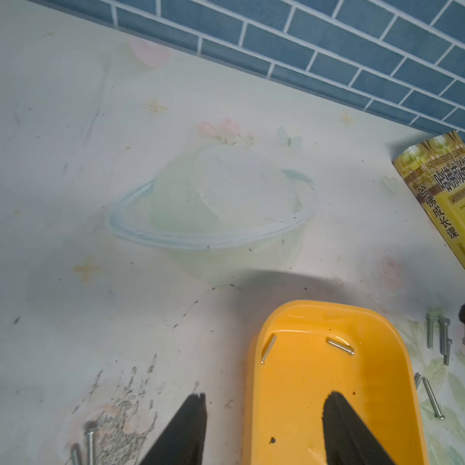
What advance is still needed to bring the fingertips level with the screw at pixel [431, 318]? (in cm) Number only.
24
Work out how far left or right the screw at pixel [431, 318] is from the claw. (in cm)
right: 25
if the hand moves 30 centimeters straight ahead, does it still fall short of the orange-yellow plastic tray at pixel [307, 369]
No.
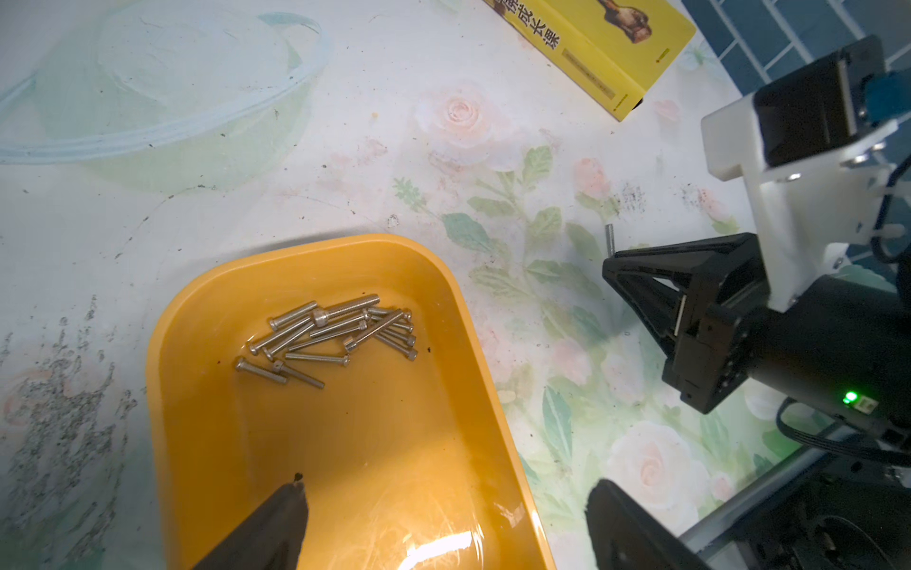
What advance is still needed to bring the fingertips level with the screw at pixel [242, 365]? (in cm) Number only.
11
Work out how far left or right the screw at pixel [242, 365] is from the claw. (in cm)
left: 13
if the hand moves 16 centimeters straight ahead, does it still fall short of the yellow book
Yes.
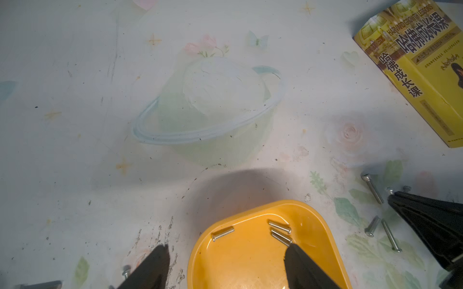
What advance is still needed to bring the fingertips level with the screw at pixel [370, 229]? (in cm) Number only.
12
Work out how far left or right the orange-yellow plastic tray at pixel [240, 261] is from the claw. (in cm)
right: 2
if the hand moves 3 centimeters straight ahead, does it still fall short of the orange-yellow plastic tray
Yes.
